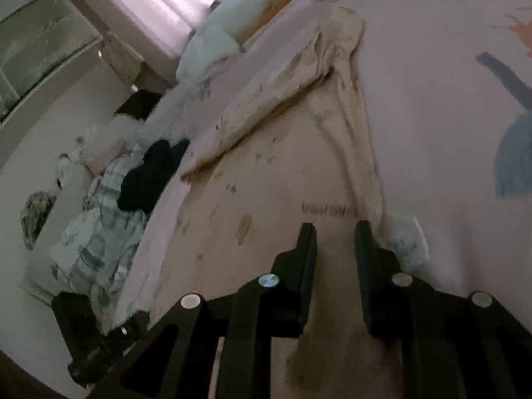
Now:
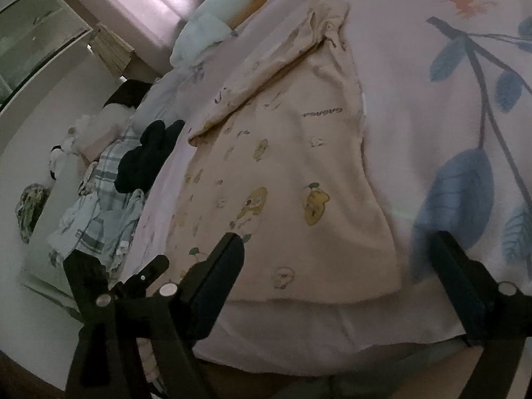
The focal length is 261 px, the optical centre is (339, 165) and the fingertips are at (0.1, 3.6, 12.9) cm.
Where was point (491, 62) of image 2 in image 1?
out of view
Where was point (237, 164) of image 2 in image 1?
[219, 236]
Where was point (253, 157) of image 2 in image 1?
[236, 236]
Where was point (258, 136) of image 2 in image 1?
[244, 204]
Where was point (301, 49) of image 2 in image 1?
[302, 83]
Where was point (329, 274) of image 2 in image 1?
out of view
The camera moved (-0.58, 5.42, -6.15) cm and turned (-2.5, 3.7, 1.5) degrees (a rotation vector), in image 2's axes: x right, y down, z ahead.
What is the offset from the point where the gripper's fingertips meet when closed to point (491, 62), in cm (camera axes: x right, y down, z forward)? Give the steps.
Same point in image 1: out of view, so can't triangulate
Estimated depth ~ 11.6 cm
Right of the camera ~ 8.3 cm
Down from the camera ~ -5.6 cm
Offset = (right, down, depth) - fingertips = (8.3, -5.6, 11.6) - (0.1, 3.6, 12.9) = (8.2, -9.2, -1.3) cm
Between the fingers? no
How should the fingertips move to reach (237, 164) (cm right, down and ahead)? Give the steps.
Same point in image 1: (219, 236)
Lens distortion: too large to triangulate
Estimated depth ~ 24.0 cm
Right of the camera ~ -9.9 cm
Down from the camera ~ -0.1 cm
Offset = (right, down, depth) - fingertips = (-9.9, -0.1, 24.0) - (0.1, 3.6, 12.9) = (-10.0, -3.7, 11.1) cm
Between the fingers? no
